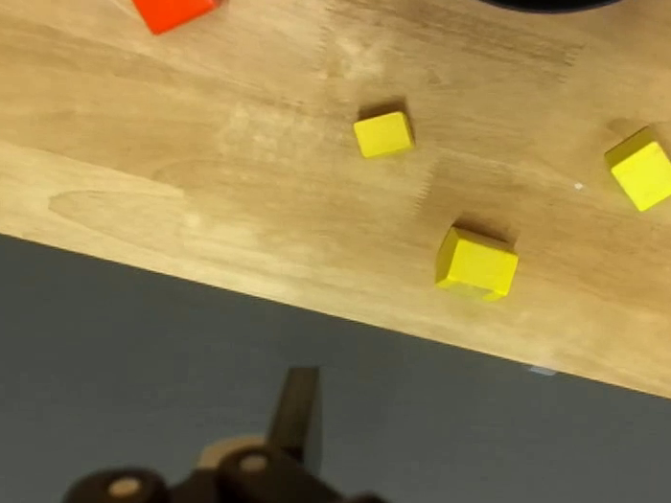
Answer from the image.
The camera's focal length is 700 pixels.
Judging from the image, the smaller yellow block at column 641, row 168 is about 4.1 cm long.
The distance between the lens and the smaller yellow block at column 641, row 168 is 39.5 cm.
